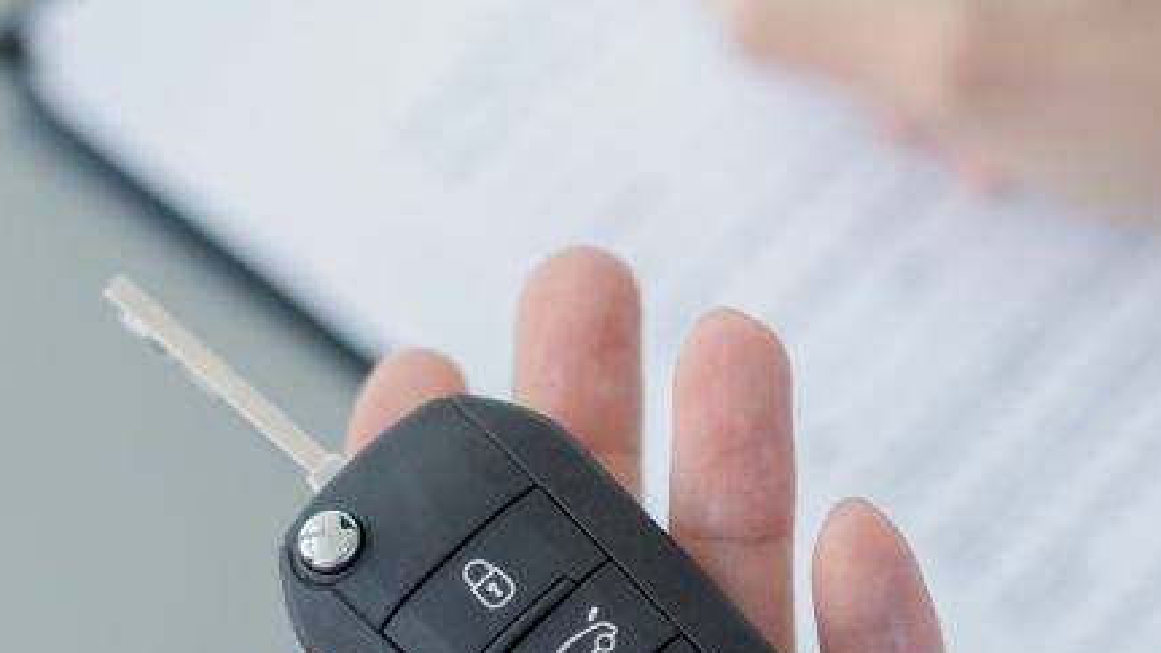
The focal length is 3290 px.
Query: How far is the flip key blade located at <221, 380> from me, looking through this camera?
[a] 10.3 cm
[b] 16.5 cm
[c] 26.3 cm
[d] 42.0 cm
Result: d
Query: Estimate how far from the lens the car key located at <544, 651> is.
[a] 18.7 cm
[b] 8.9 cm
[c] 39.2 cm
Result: c
